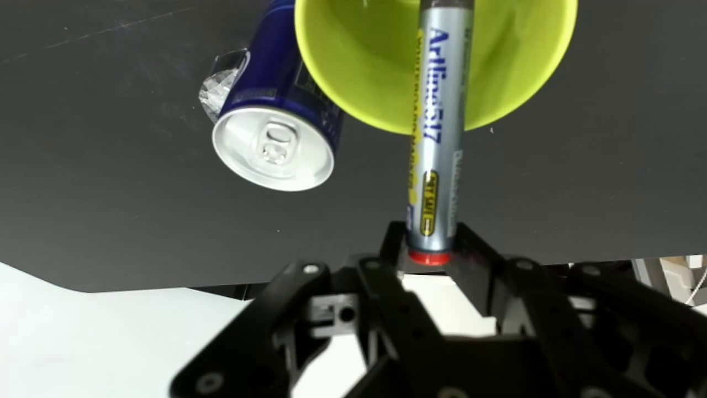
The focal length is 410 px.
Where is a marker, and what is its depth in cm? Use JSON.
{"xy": [438, 143], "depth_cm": 13.5}
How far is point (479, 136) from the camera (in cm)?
29.9
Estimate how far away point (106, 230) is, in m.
0.513
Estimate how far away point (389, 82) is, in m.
0.177
